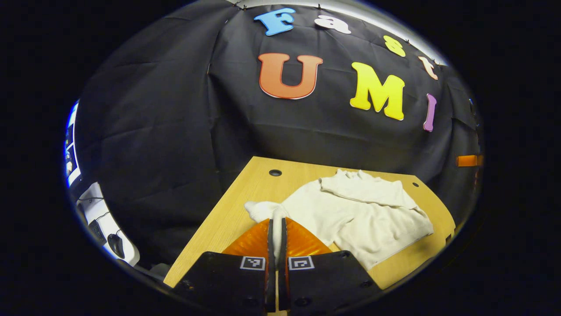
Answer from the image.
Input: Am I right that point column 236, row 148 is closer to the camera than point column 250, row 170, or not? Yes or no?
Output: No.
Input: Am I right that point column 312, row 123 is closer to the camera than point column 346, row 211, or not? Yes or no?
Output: No.
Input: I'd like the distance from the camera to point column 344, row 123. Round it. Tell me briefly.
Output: The camera is 58 cm from point column 344, row 123.
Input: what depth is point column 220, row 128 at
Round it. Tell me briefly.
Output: That's 65 cm.
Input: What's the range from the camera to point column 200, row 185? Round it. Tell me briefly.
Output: Approximately 66 cm.
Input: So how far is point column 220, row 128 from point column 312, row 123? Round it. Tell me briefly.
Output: It comes to 45 cm.
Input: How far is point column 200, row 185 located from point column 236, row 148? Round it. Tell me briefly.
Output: approx 31 cm
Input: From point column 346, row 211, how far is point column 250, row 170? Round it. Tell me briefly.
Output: About 38 cm, straight-line.
